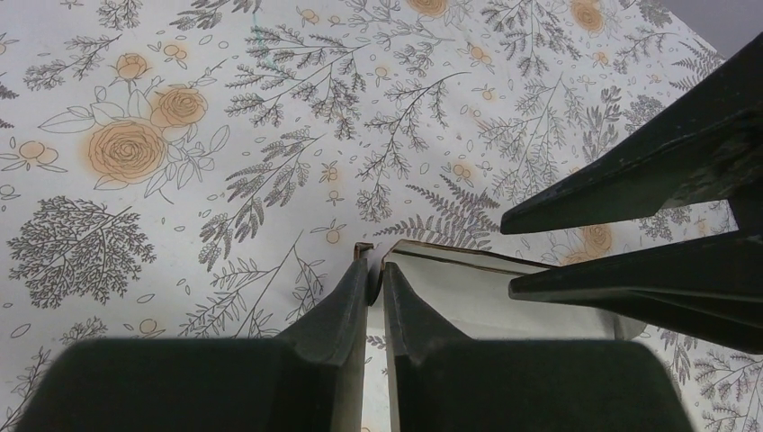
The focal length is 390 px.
> Given the gripper's current pointing direction, how far ahead of the fingertips is the sheet at (239, 135)?
(1) 18.7cm (2) 11.4cm (3) 30.8cm
2
> Side offset from my fingertips to the sheet at (239, 135)?
(1) right 8.8cm (2) left 8.8cm
2
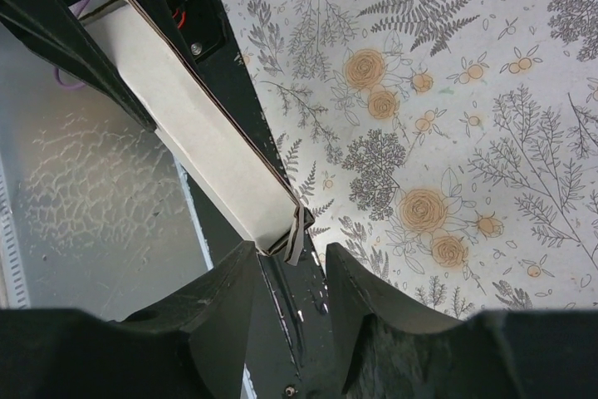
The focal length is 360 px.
> Given the gripper's current pointing direction, how far ahead of the fingertips is the white cardboard paper box at (253, 199)?
(1) 4.6cm (2) 2.8cm (3) 1.7cm
3
> Side offset from my fingertips to the white cardboard paper box at (253, 199)?
left 1.6cm
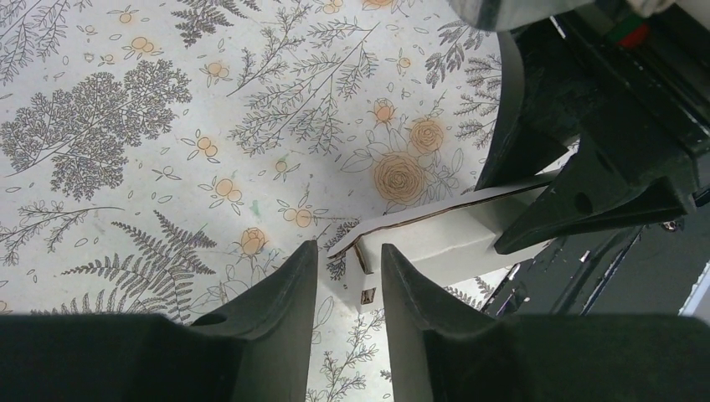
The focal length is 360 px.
> Given the gripper's current pointing direction, how far ahead of the fingertips is the white cardboard paper box at (445, 234)?
(1) 1.9cm (2) 3.7cm
1
> Side offset from my fingertips to the white cardboard paper box at (445, 234)?
(1) left 4.5cm (2) right 4.5cm
2
